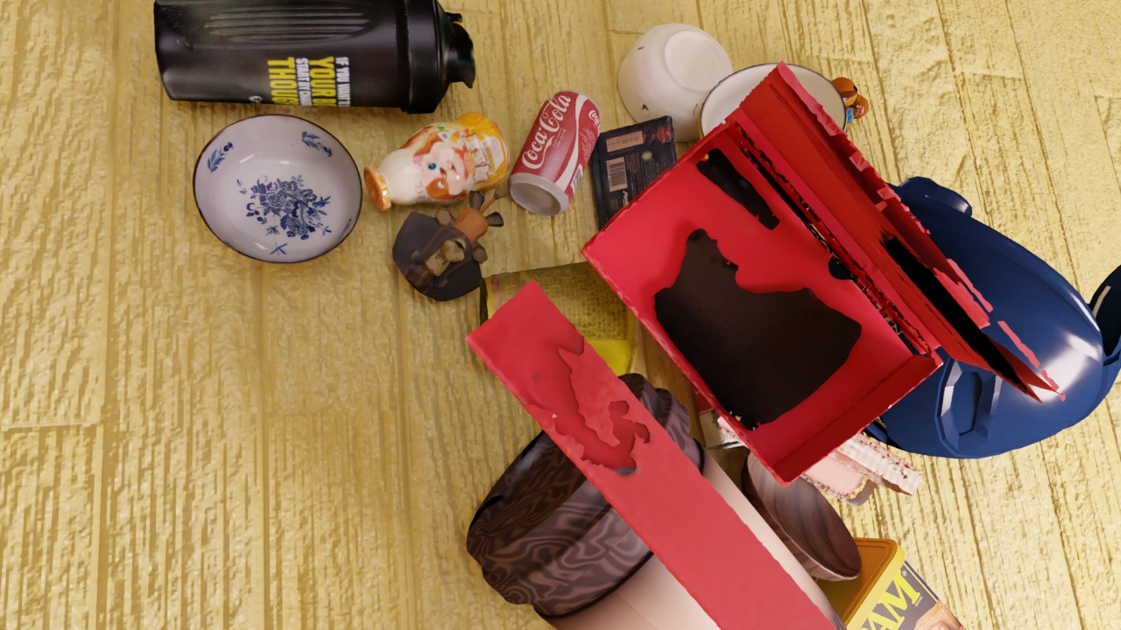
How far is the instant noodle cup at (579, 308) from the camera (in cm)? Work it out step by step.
Edge pixels: (483, 278), (641, 342)
Real size ≈ 12.8 cm
Size in the image = √((641 - 483)² + (342 - 278)²) = 170 px
Focal length ≈ 800 px
Depth = focal length × real size / size in the image = 800 × 12.8 / 170 = 60.2 cm
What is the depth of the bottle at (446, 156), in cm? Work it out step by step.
Edge pixels: (367, 190), (506, 144)
Real size ≈ 11.3 cm
Size in the image = √((506 - 367)² + (190 - 144)²) = 146 px
Depth = focal length × real size / size in the image = 800 × 11.3 / 146 = 61.9 cm
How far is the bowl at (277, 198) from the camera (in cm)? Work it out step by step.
Edge pixels: (192, 188), (362, 188)
Real size ≈ 12.4 cm
Size in the image = 362 - 192 = 170 px
Depth = focal length × real size / size in the image = 800 × 12.4 / 170 = 58.4 cm
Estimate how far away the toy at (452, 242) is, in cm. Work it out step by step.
Edge pixels: (401, 226), (502, 226)
Real size ≈ 7.7 cm
Size in the image = 502 - 401 = 101 px
Depth = focal length × real size / size in the image = 800 × 7.7 / 101 = 61.0 cm
